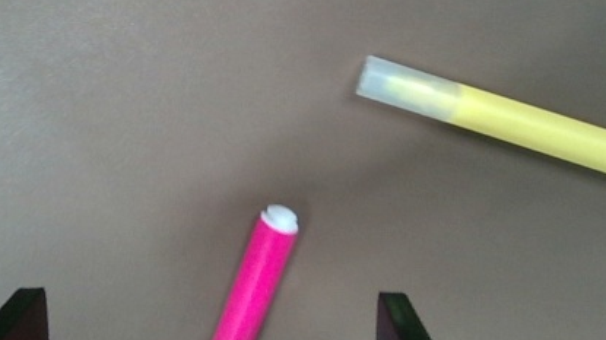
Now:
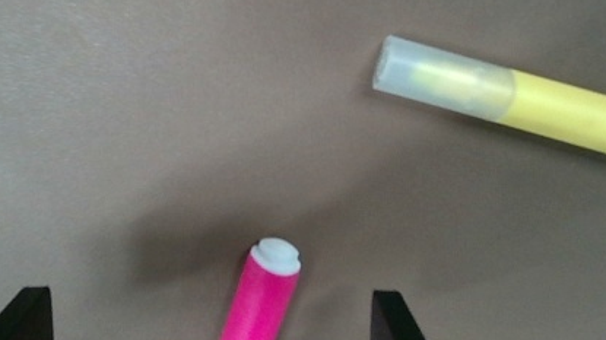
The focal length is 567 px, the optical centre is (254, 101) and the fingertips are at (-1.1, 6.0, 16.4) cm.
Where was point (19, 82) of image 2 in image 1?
[88, 81]
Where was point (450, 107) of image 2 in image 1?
[413, 110]
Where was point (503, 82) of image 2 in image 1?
[451, 92]
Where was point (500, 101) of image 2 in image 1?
[448, 106]
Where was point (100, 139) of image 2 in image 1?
[147, 126]
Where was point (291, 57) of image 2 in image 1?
[295, 68]
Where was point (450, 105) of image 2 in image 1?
[413, 109]
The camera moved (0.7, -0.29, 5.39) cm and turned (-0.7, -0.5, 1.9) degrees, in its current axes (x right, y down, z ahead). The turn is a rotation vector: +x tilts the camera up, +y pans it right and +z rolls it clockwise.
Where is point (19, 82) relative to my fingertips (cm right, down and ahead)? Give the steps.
In image 1: (88, 81)
Lens distortion: small
With the camera's turn undone = (88, 81) rotated by (0.7, 0.5, -1.9) degrees = (93, 80)
Shift in x = 93 - 19 = 74 px
Pixels from centre = 93 - 254 = -161 px
Depth = (focal length * move right - pixels from centre * move ahead) / shift = (567 * 0.7 - (-161) * 5.39) / 74 = (396.9 - (-867.79)) / 74 = 1264.69 / 74 = 17.1 cm
Right of the camera = (x - centre x) * depth / focal length = (19 - 254) * 17.1 / 567 = -7.1 cm
Down from the camera = (y - centre y) * depth / focal length = (82 - 101) * 17.1 / 567 = -0.6 cm
From the fingertips = (right, down, depth) - fingertips = (-7.1, -0.6, 17.1) - (-1.1, 6.0, 16.4) = (-6.0, -6.6, 0.7) cm
If I closed now, would that point be between the fingertips? no
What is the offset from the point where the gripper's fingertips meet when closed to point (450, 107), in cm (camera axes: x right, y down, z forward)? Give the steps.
In image 1: (413, 110)
Lens distortion: small
With the camera's turn undone = (413, 110) rotated by (0.7, 0.5, -1.9) degrees = (418, 98)
Shift in x = 418 - 450 = -32 px
Pixels from centre = 418 - 254 = 164 px
Depth = (focal length * move right - pixels from centre * move ahead) / shift = (567 * 0.7 - 164 * 5.39) / (-32) = (396.9 - 883.96) / (-32) = -487.06 / (-32) = 15.2 cm
Right of the camera = (x - centre x) * depth / focal length = (450 - 254) * 15.2 / 567 = 5.3 cm
Down from the camera = (y - centre y) * depth / focal length = (107 - 101) * 15.2 / 567 = 0.2 cm
From the fingertips = (right, down, depth) - fingertips = (5.3, 0.2, 15.2) - (-1.1, 6.0, 16.4) = (6.4, -5.8, -1.2) cm
If I closed now, would that point be between the fingertips? no
